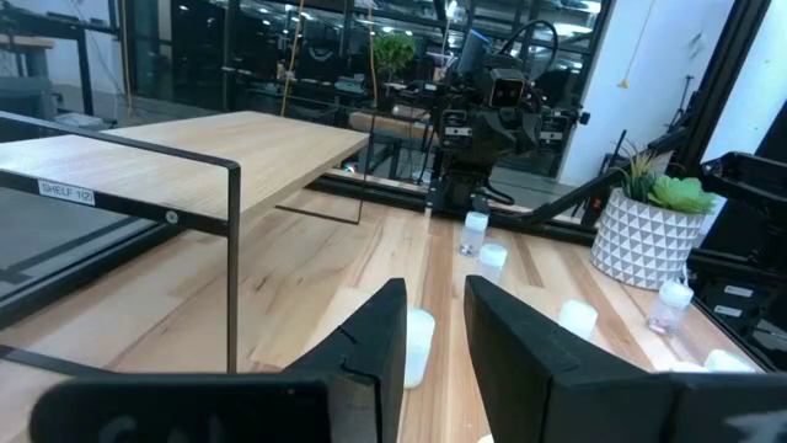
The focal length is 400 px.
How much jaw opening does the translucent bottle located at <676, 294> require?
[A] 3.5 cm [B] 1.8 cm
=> A
